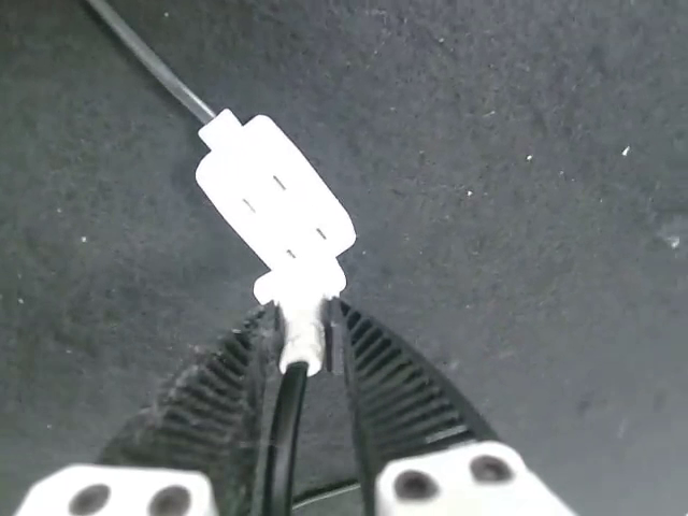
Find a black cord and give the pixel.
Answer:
(282, 429)

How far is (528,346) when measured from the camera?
0.231m

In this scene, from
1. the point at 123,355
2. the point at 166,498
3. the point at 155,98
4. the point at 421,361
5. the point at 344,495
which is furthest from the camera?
the point at 344,495

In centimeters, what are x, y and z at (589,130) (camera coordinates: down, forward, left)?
(-4.5, 18.2, -9.3)

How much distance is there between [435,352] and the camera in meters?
0.221

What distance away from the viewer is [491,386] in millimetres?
239

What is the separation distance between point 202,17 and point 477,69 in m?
0.088

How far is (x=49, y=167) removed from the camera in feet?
0.498

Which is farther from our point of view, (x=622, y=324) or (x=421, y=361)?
(x=622, y=324)

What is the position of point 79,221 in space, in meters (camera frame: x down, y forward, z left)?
(-0.009, 0.161, 0.085)

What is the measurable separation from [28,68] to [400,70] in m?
0.110

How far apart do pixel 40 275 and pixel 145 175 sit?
5.2 centimetres

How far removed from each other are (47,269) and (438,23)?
151 mm

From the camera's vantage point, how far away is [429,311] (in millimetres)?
208

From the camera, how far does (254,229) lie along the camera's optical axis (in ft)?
0.506

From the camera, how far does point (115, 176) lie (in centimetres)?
15.7

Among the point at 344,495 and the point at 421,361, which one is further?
the point at 344,495

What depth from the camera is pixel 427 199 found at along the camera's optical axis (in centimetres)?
18.2
